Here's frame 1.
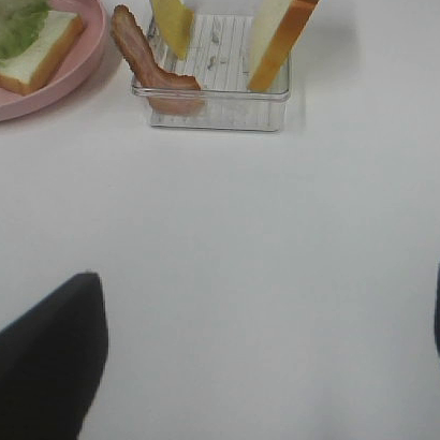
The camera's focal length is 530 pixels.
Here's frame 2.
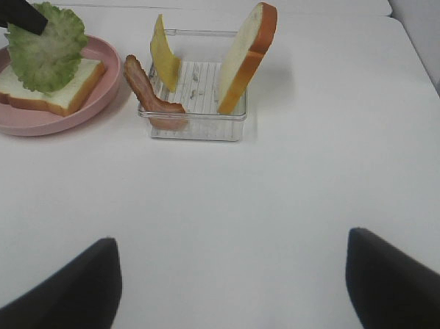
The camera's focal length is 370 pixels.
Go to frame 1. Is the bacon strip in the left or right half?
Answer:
left
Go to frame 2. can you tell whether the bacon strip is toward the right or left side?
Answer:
left
